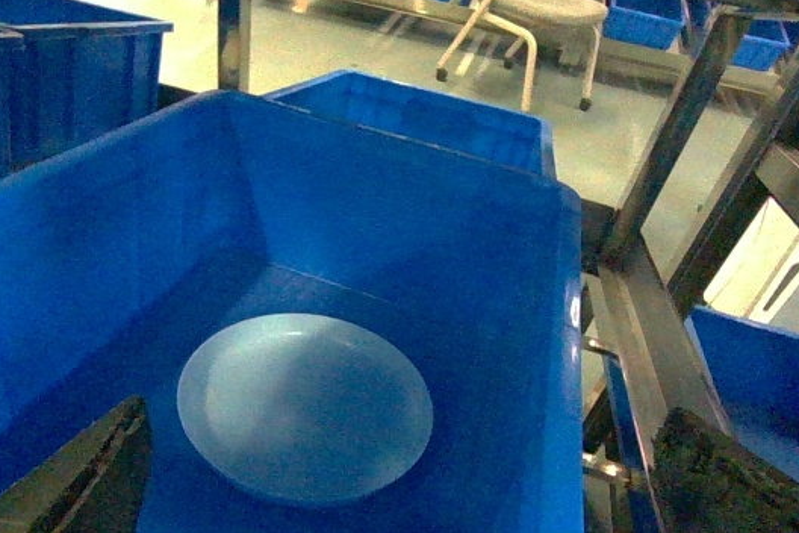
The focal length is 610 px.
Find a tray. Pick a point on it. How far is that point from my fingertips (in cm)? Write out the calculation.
Where the fingertips would meet: at (400, 421), depth ≈ 10.1 cm
Tray: at (304, 405), depth ≈ 46.3 cm
Forward = object depth − fingertip depth = 46.3 − 10.1 = 36.2 cm
Right of the fingertips ≈ -4.1 cm
Down from the fingertips ≈ 7.0 cm
Distance = √(forward² + right² + down²) = √(36.2² + (-4.1)² + 7.0²) = 37.1 cm
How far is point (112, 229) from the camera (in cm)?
44.0
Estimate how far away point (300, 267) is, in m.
0.618
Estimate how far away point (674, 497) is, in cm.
9.5
